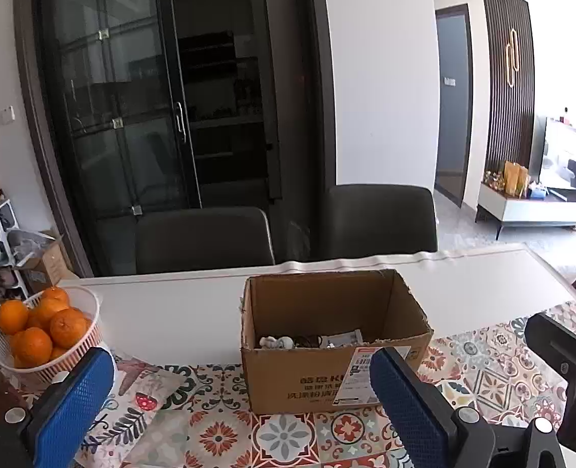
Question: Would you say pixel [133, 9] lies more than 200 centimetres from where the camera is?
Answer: no

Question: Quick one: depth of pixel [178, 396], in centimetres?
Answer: 42.9 centimetres

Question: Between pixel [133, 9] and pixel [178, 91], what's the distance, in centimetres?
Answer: 53.3 centimetres

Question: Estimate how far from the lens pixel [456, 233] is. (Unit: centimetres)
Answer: 248.9 centimetres

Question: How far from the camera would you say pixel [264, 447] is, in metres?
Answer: 0.356 metres

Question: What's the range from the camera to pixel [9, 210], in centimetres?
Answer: 130.1 centimetres

